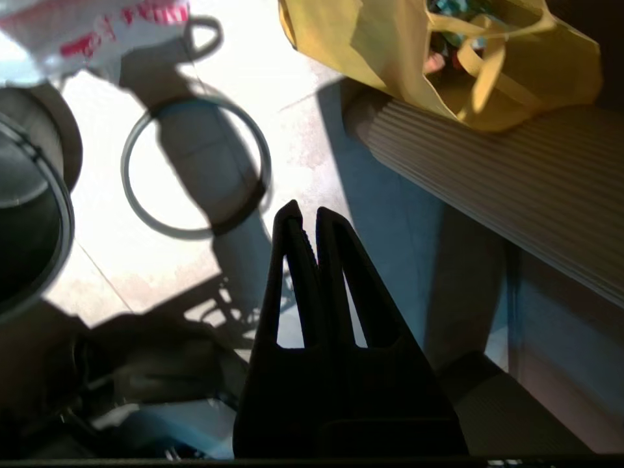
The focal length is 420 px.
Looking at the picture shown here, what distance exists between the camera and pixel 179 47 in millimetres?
593

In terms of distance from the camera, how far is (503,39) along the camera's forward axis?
1.490 feet

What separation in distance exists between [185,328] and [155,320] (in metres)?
0.07

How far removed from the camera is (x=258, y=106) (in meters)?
0.69

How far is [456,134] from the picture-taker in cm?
55.4

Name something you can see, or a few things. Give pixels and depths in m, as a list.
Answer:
- big yellow bag (384, 45): 0.524 m
- full trash bag (26, 32): 0.323 m

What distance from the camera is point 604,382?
96.0 centimetres

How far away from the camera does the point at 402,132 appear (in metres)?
0.64

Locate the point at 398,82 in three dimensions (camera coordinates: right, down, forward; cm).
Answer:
(12.1, -21.3, 59.6)

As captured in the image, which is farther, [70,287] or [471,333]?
[471,333]

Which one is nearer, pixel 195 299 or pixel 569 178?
pixel 569 178

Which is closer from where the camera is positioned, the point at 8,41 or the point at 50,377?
the point at 8,41

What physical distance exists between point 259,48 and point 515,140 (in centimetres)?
39.3

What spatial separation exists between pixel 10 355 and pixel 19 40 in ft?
2.20

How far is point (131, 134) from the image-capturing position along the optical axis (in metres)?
0.65

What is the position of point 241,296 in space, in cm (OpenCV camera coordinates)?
(-15.0, 13.0, 87.1)

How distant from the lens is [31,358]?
2.535ft

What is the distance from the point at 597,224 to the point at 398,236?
0.54 metres
